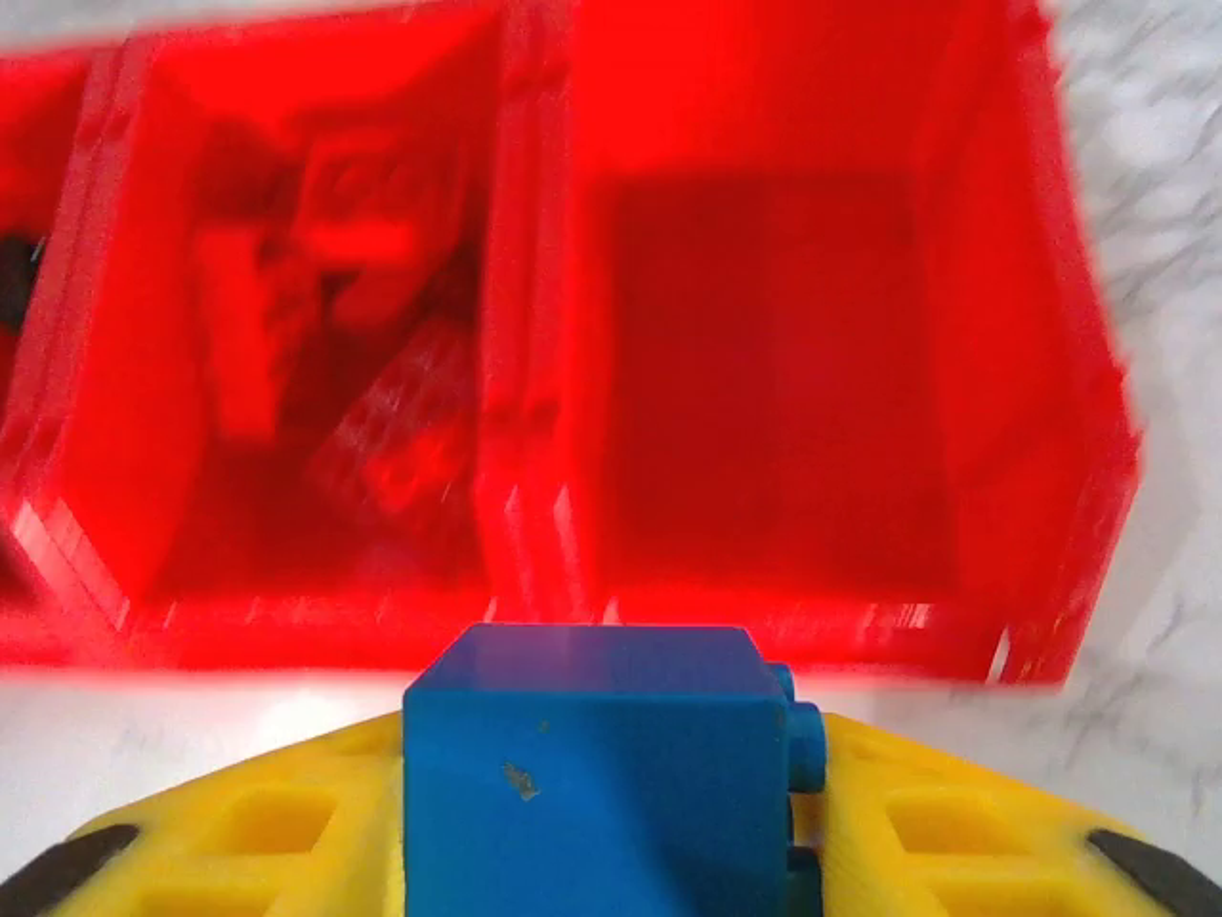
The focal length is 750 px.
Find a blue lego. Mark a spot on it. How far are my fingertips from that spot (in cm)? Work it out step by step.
Where the fingertips would meet: pixel (615, 754), depth ~ 9.3 cm
Blue lego: pixel (600, 772), depth ~ 7.2 cm
Ahead = object depth - fingertip depth = 7.2 - 9.3 = -2.1 cm
Right of the fingertips ~ -0.2 cm
Down from the fingertips ~ -0.6 cm
Distance = sqrt(ahead**2 + right**2 + down**2) = sqrt((-2.1)**2 + (-0.2)**2 + (-0.6)**2) = 2.2 cm
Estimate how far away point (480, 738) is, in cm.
7.2
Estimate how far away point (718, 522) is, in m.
0.225
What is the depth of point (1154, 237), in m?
0.232
